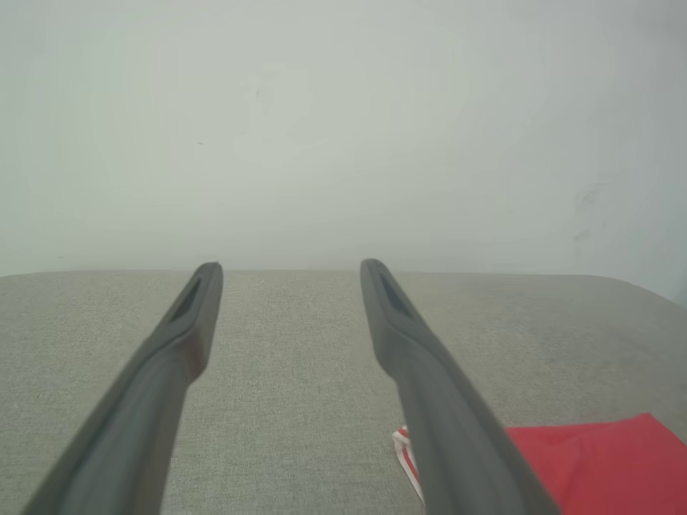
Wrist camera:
Query: What's the front-to-back distance from the surface at 574,495 to the surface at 432,101, relative to the camera? [centimetres] Leave out the unit.
Result: 39.4
Query: From the surface at 432,101, how far is the surface at 278,82? [centimetres] Leave out the unit.
Result: 28.4
Query: Estimate the distance between the camera and the surface at 590,119. [centimetres] Leave out the unit.
Result: 74.2
Query: Find the distance between the surface at 278,82 and the camera. [centimetres] Leave out the unit.
Result: 57.8
Query: The surface at 287,196 is how far from the camera? [centimetres] Leave out the unit.
Result: 66.0
Query: The surface at 377,90 or the surface at 509,161, farther from camera?
Result: surface at 509,161
Query: The surface at 377,90 from the surface at 509,161, distance? [centimetres] Leave out the unit.
Result: 31.8
